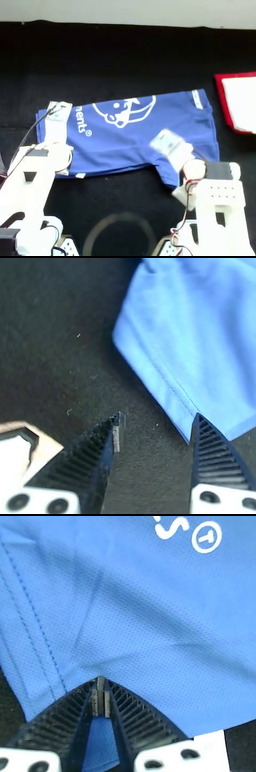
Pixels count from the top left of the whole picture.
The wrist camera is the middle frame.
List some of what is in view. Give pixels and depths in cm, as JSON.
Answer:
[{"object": "blue shirt", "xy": [219, 338], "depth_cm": 15.1}]

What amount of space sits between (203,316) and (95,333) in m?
0.067

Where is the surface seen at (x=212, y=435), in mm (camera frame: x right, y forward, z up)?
(39, 111, -23)

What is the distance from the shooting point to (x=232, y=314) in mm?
145

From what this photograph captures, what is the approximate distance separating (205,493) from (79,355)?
0.351 feet

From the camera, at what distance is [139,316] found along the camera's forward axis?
143mm

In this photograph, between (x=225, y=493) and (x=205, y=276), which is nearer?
(x=225, y=493)

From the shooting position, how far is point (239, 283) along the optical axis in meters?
0.140

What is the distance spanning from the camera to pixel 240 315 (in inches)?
5.72

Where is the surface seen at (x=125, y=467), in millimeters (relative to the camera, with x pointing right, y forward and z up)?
(-2, 184, -62)

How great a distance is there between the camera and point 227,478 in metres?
0.086

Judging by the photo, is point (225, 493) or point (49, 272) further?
point (49, 272)

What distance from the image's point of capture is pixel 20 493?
77 millimetres

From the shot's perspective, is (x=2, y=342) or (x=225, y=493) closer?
(x=225, y=493)

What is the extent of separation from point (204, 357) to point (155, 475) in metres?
0.098

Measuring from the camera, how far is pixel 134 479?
0.620 ft

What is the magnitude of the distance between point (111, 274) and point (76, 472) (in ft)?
0.347

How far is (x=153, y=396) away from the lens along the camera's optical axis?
16.3 centimetres
